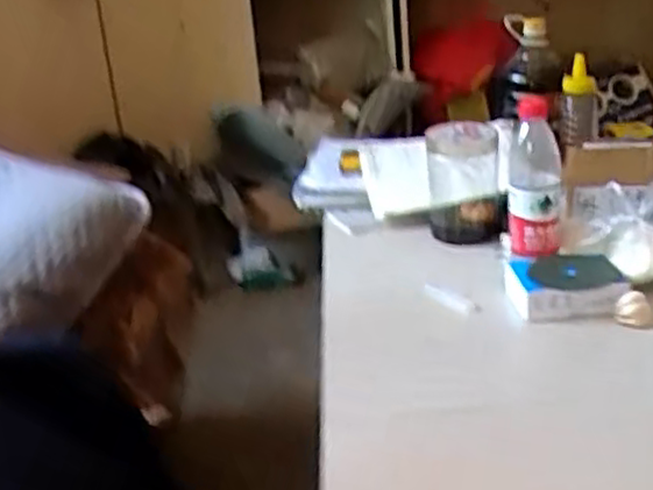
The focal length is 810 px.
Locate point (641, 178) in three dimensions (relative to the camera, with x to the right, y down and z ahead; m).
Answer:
(0.411, -0.086, 1.013)

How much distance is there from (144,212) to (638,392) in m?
0.708

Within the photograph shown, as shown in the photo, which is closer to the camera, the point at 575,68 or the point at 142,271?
the point at 142,271

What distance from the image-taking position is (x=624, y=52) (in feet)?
8.564

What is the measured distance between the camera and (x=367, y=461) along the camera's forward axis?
0.770 meters

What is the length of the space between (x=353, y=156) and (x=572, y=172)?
40.8 centimetres

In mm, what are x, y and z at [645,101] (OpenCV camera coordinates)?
(1066, -479, 2594)

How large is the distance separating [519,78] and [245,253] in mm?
1028

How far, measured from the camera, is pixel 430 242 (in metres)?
1.161

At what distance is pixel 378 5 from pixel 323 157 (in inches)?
40.94

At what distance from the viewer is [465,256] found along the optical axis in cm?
110.5

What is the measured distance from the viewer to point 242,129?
2.179 meters

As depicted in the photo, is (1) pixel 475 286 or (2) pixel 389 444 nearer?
(2) pixel 389 444

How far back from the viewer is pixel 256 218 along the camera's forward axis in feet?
7.032

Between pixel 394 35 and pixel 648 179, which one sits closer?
pixel 648 179

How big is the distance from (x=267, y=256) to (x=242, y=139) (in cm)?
32.4

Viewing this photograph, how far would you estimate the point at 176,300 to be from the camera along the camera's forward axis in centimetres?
130.9

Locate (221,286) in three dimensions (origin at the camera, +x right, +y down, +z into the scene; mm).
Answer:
(-268, 108, 2154)

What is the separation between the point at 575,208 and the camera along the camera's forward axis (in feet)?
3.397

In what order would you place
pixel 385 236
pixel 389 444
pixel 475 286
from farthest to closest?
pixel 385 236 > pixel 475 286 > pixel 389 444

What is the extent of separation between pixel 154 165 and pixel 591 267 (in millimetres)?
1413

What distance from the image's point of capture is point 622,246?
0.934m

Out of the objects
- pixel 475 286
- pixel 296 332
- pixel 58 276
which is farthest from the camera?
pixel 296 332
